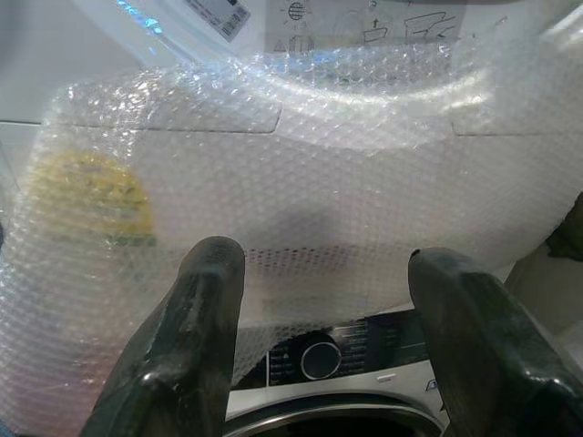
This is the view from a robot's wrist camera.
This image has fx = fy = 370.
(1) What's the actual width across the control dial at (321, 357)?
[A] 3.4 centimeters
[B] 9.8 centimeters
[C] 4.8 centimeters
[D] 6.9 centimeters
Solution: C
(2) which is nearer, the control dial at (321, 357) or the bubble wrap at (339, 161)
[A] the bubble wrap
[B] the control dial
Solution: A
